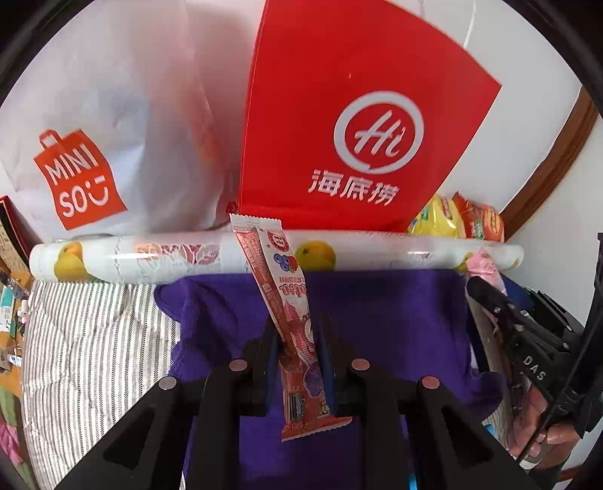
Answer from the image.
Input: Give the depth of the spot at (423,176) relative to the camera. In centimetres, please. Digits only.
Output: 20.8
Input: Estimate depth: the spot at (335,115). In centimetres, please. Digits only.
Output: 15.0
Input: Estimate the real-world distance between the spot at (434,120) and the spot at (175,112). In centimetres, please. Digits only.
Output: 21.1
